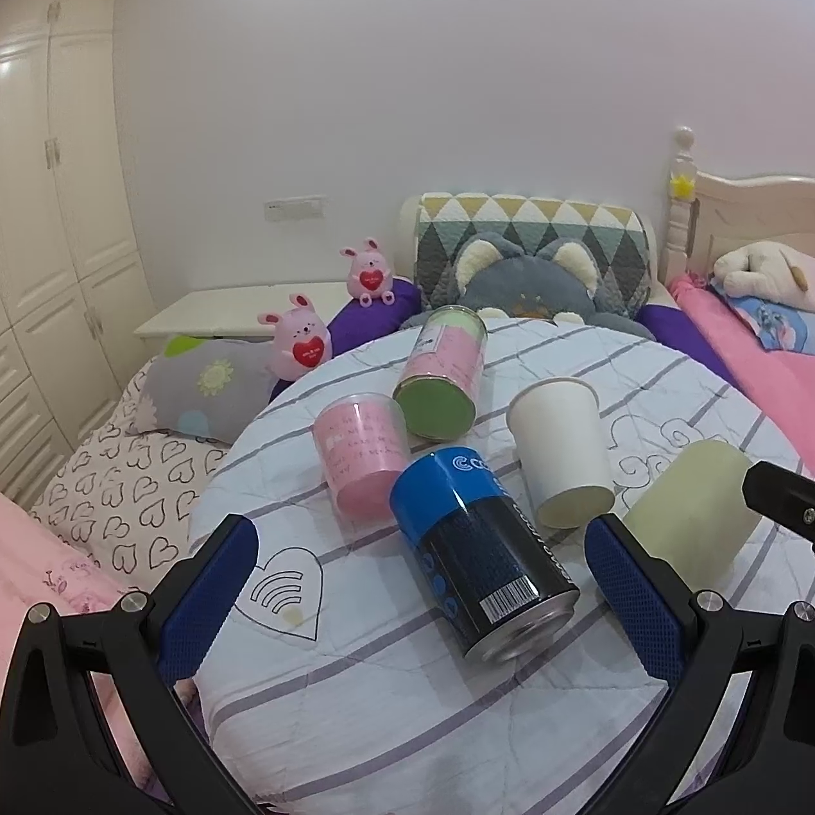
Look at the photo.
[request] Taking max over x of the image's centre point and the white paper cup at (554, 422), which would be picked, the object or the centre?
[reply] the object
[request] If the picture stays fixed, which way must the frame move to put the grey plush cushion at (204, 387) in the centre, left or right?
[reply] left
